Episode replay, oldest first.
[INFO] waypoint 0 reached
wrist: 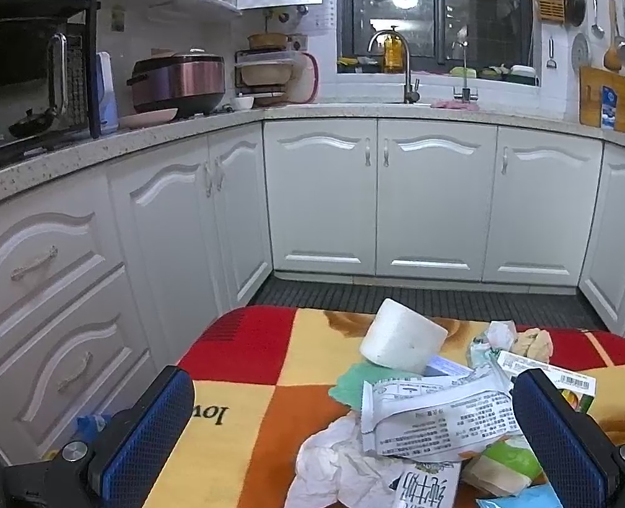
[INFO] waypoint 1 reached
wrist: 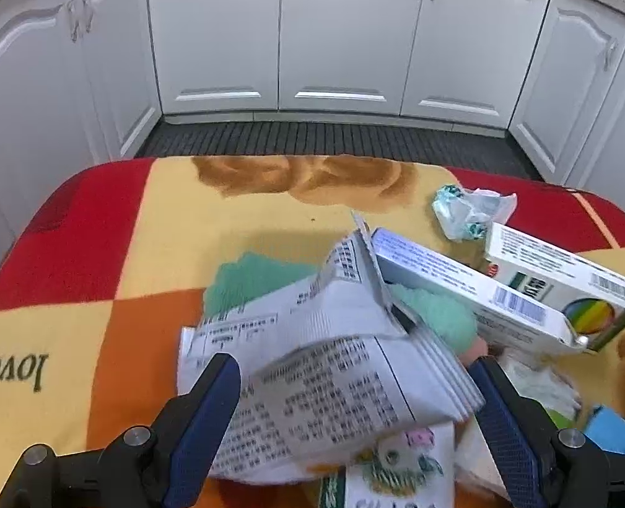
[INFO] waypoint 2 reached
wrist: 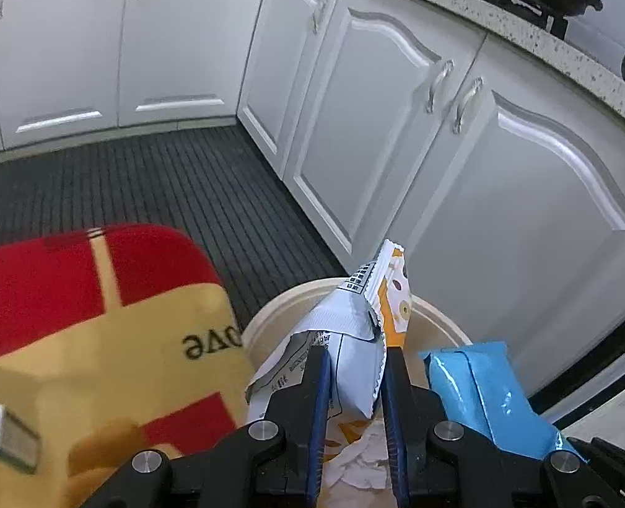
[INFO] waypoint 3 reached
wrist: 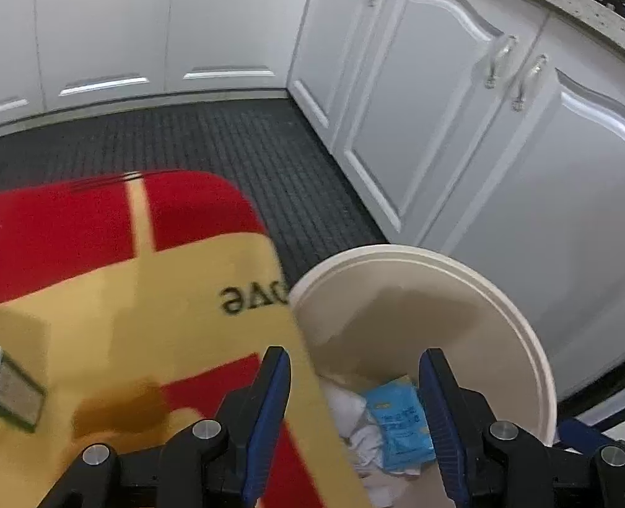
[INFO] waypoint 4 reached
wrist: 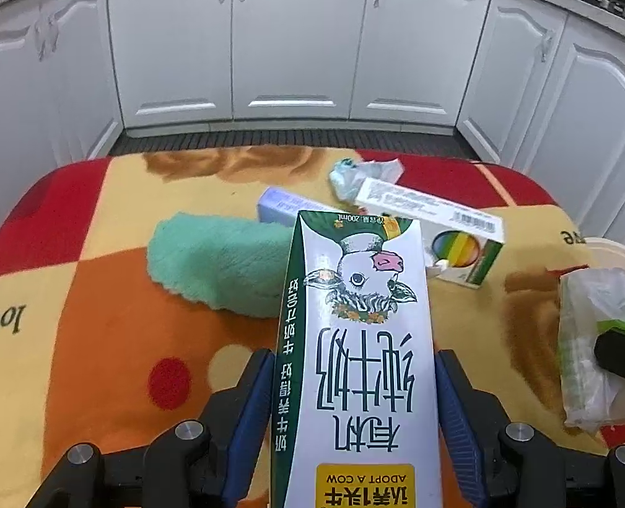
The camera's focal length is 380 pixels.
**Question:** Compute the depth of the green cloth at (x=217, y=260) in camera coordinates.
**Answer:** 21.5 centimetres.

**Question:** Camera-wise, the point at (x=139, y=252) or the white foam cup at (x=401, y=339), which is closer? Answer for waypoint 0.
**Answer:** The white foam cup at (x=401, y=339).

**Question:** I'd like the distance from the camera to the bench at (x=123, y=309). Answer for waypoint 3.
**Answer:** 19.5 centimetres.

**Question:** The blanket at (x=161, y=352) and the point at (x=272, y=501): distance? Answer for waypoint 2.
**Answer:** 18.8 centimetres.

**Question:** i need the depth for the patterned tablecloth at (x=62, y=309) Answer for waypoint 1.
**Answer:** 20.7 centimetres.

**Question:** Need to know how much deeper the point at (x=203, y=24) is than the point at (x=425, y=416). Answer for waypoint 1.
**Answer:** 98.1 centimetres.

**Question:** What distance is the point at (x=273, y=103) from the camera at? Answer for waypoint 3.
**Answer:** 137.7 centimetres.

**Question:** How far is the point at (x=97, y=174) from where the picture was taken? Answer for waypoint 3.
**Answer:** 96.9 centimetres.

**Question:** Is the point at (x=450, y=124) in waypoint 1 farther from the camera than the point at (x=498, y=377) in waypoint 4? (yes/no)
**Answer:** Yes.

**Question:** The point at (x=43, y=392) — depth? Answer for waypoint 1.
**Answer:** 16.8 centimetres.

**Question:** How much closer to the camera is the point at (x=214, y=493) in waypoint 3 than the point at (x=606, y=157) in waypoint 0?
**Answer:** 105.1 centimetres.

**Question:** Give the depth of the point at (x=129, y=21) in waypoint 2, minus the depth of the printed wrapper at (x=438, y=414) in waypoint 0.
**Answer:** 69.6 centimetres.

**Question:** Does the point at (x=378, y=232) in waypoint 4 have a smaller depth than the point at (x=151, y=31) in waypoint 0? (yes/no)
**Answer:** Yes.

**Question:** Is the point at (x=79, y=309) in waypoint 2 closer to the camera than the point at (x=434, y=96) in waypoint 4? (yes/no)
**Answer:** Yes.

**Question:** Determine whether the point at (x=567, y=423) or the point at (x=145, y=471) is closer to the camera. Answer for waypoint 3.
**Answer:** The point at (x=145, y=471).

